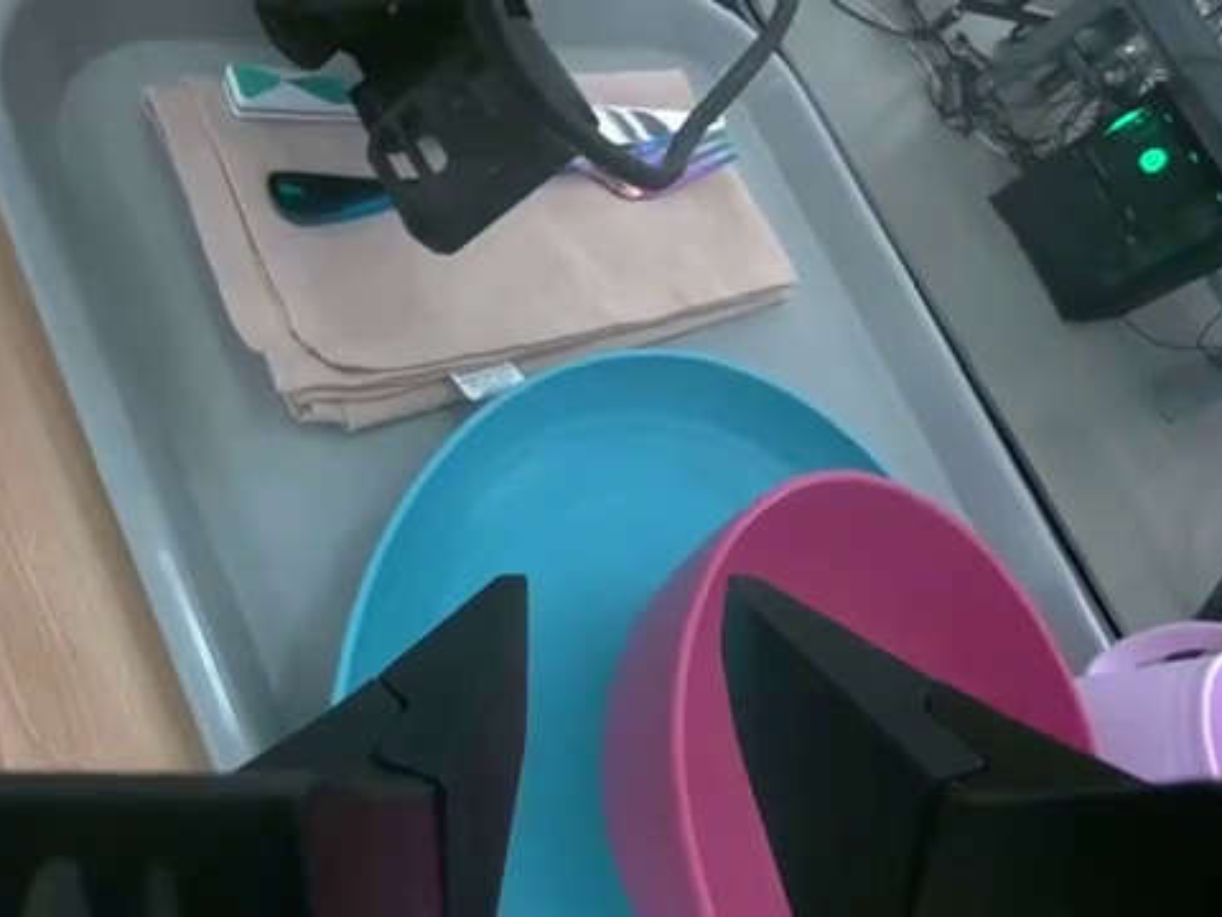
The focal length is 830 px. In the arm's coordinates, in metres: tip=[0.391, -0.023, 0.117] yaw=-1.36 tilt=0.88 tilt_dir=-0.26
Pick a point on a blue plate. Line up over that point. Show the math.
Blue plate: at (497, 513)
Spot straight below the gripper: (350, 704)
Offset right in the picture ≈ 0.036 m
Offset up in the picture ≈ 0.056 m
Picture right, in the arm's axes = (cos(yaw), sin(yaw)) = (cos(-1.36), sin(-1.36)) = (0.209, -0.978)
Picture up, in the arm's axes = (-sin(yaw), cos(yaw)) = (0.978, 0.209)
Move = offset right · picture right + offset up · picture up = 0.036 · (0.209, -0.978) + 0.056 · (0.978, 0.209) = (0.062, -0.024) m
Goal = tip + move = (0.391, -0.023) + (0.062, -0.024) = (0.453, -0.047) m
Length of the move = √(0.062² + (-0.024)²) = 0.066 m
Lined up before the move (within 0.02 m)? 0.066 ≥ 0.02, so no
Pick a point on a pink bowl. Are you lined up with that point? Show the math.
Pink bowl: at (877, 612)
Spot straight below the gripper: (350, 704)
Offset right in the picture ≈ 0.141 m
Offset up in the picture ≈ 0.029 m
Picture right, in the arm's axes = (cos(yaw), sin(yaw)) = (cos(-1.36), sin(-1.36)) = (0.209, -0.978)
Picture up, in the arm's axes = (-sin(yaw), cos(yaw)) = (0.978, 0.209)
Move = offset right · picture right + offset up · picture up = 0.141 · (0.209, -0.978) + 0.029 · (0.978, 0.209) = (0.058, -0.132) m
Goal = tip + move = (0.391, -0.023) + (0.058, -0.132) = (0.449, -0.155) m
Length of the move = √(0.058² + (-0.132)²) = 0.144 m
Lined up (within 0.02 m)? 0.144 ≥ 0.02, so no
